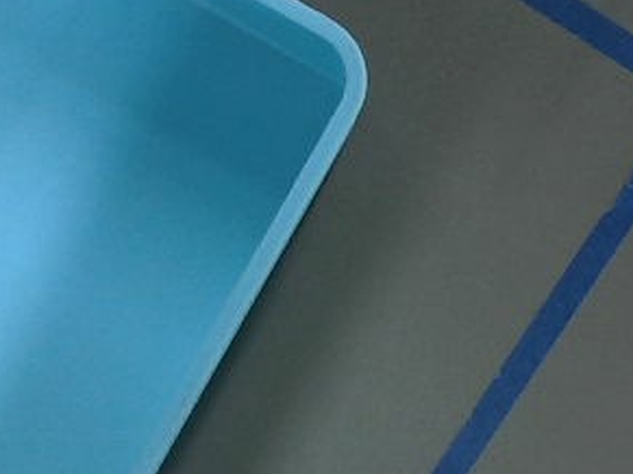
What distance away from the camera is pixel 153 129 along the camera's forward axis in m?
0.327

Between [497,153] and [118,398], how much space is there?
5.70 inches

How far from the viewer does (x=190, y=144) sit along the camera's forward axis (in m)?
0.326

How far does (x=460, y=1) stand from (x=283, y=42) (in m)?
0.058

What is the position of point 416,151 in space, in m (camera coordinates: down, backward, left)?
(-0.028, -0.321, -0.032)

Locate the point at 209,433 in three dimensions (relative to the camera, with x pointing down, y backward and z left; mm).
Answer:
(64, -335, 34)

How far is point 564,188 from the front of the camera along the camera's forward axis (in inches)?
12.43

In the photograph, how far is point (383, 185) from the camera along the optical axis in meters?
0.323

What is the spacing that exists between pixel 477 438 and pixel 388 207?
0.264 ft

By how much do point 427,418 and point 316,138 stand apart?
98 mm

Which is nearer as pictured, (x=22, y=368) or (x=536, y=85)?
(x=536, y=85)

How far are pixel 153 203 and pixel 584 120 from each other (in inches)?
5.52

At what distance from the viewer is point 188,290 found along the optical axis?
0.329 metres

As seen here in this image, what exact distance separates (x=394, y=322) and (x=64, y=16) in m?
0.144

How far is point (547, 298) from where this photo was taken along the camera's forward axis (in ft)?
1.046

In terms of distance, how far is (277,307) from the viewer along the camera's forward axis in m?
0.329

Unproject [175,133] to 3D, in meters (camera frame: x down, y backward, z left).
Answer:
(-0.033, -0.327, 0.044)

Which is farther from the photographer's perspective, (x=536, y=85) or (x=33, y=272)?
(x=33, y=272)

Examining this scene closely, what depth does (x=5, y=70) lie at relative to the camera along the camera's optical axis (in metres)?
0.332

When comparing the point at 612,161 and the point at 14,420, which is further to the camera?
the point at 14,420

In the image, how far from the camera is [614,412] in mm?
319
